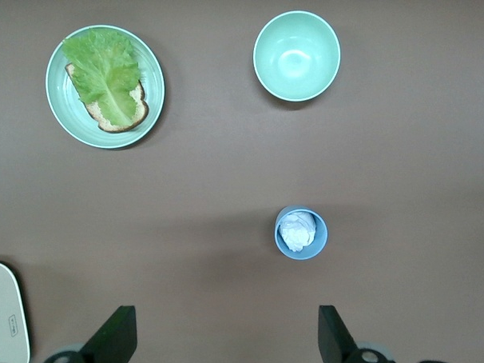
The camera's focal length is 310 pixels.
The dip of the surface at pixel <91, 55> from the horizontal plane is 4°.
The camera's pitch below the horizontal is 85°.
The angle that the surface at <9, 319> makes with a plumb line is 88°.
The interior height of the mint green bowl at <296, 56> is 39 mm.
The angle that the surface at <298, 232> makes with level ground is 4°.
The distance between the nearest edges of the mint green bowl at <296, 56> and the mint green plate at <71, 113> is 153 mm.
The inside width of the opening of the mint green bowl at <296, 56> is 124 mm.
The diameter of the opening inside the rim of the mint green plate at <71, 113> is 183 mm.
